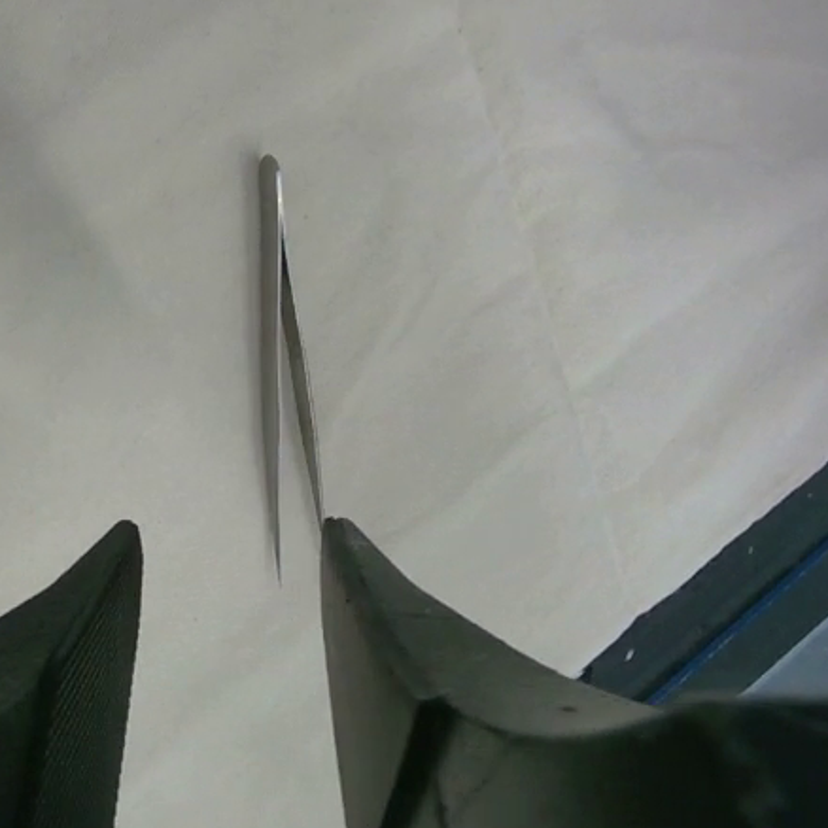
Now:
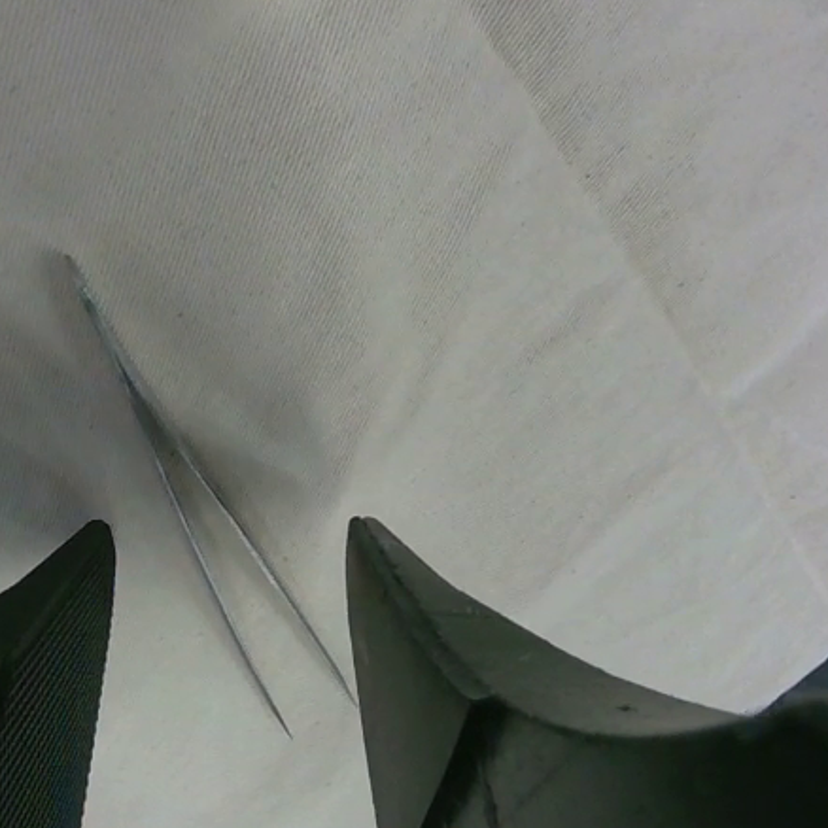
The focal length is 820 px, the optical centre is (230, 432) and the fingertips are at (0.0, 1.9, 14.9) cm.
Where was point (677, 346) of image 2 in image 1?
[553, 333]
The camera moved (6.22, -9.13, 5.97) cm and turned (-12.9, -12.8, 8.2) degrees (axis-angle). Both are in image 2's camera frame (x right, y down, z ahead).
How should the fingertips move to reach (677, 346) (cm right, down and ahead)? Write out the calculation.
Match in image 1: (553, 333)
Lens distortion: small
Corrected for the turn = (553, 333) rotated by (12.9, 12.8, -8.2) degrees = (784, 40)
Parallax in y = 40 − 346 = -306 px
Pixels from centre = 40 − 432 = -392 px
Depth = (focal length × move down − pixels from centre × move ahead) ÷ parallax = (820 × (-9.13) − (-392) × 5.97) ÷ (-306) = (-7486.6 − (-2340.24)) ÷ (-306) = -5146.36 ÷ (-306) = 16.8 cm
Right of the camera = (x − centre x) × depth ÷ focal length = (677 − 230) × 16.8 ÷ 820 = 9.2 cm
Down from the camera = (y − centre y) × depth ÷ focal length = (346 − 432) × 16.8 ÷ 820 = -1.8 cm
Offset = (right, down, depth) − fingertips = (9.2, -1.8, 16.8) − (0.0, 1.9, 14.9) = (9.2, -3.7, 1.9) cm
Between the fingers? no
